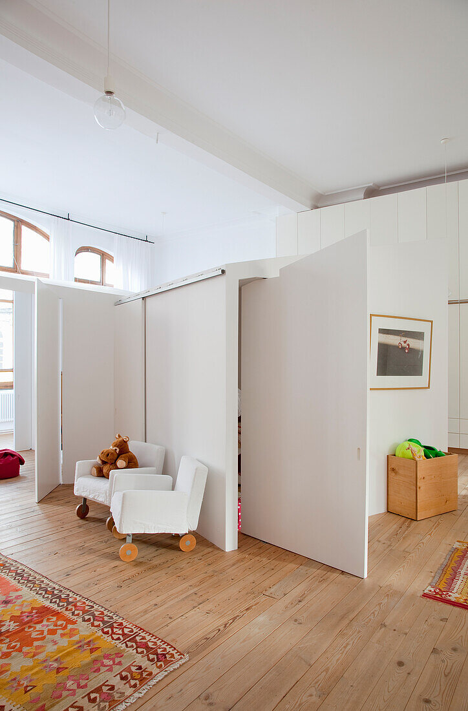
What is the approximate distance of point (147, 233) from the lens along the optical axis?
9.77m

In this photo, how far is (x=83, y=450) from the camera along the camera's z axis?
5.77 meters

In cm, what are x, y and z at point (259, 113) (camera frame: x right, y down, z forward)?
(28, -265, 506)

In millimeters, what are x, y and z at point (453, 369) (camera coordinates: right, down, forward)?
(3154, 200, 6633)

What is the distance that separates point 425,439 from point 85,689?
382 cm

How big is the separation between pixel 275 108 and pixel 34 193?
4378 mm

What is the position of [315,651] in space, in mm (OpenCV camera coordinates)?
(408, 1487, 2320)

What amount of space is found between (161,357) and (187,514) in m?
1.75

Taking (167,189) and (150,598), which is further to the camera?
(167,189)

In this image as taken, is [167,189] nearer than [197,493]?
No

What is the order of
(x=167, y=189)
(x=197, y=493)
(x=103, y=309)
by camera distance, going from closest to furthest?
(x=197, y=493) < (x=103, y=309) < (x=167, y=189)

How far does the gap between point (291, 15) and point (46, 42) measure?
6.39 feet

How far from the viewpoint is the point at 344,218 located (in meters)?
7.29

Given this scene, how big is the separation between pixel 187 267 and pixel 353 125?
485 centimetres

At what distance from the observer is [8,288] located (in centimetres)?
521

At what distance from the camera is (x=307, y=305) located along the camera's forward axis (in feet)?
11.4

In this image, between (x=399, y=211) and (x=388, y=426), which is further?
(x=399, y=211)

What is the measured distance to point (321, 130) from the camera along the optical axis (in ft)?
18.0

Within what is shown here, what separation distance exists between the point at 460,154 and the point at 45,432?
20.5 feet

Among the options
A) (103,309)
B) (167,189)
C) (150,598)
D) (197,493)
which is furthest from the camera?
(167,189)

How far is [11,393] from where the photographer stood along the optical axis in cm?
903

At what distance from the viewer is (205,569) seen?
3.28 m

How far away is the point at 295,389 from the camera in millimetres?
3561
